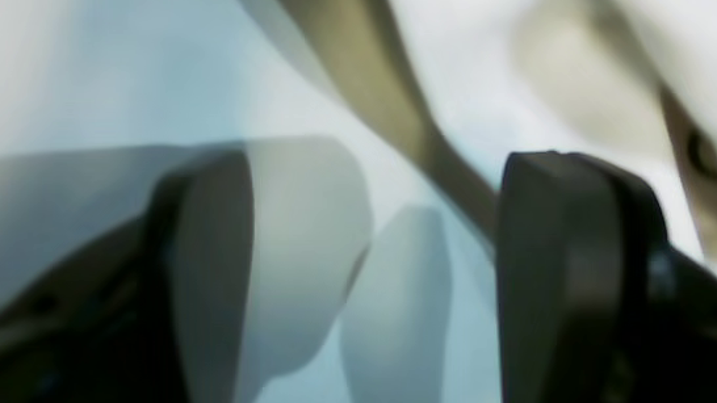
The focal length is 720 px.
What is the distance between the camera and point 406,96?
151 mm

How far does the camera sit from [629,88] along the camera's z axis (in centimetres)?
17.0

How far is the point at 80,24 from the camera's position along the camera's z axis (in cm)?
11.8

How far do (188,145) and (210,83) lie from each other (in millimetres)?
12

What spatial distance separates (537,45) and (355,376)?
0.083 meters

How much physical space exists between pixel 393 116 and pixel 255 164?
1.27 inches

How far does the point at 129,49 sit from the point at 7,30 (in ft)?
0.059

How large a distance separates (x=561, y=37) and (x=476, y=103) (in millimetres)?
32

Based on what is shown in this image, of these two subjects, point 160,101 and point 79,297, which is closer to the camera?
point 79,297

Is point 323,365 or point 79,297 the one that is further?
point 323,365

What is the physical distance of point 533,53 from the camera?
159mm

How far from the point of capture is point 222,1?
13.1 centimetres

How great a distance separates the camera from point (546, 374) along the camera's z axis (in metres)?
0.084

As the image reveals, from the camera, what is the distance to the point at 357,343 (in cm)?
14.3

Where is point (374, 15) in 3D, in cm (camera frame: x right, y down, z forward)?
(0.4, -3.8, 14.7)

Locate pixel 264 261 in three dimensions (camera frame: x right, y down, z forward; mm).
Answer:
(-17, 11, 133)

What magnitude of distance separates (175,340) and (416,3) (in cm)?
8.5

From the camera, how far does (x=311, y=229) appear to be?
139 mm

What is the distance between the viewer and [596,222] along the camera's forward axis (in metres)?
0.082

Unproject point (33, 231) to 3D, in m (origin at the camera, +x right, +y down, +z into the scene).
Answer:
(-0.050, 0.005, 0.114)

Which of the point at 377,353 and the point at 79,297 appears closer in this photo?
the point at 79,297
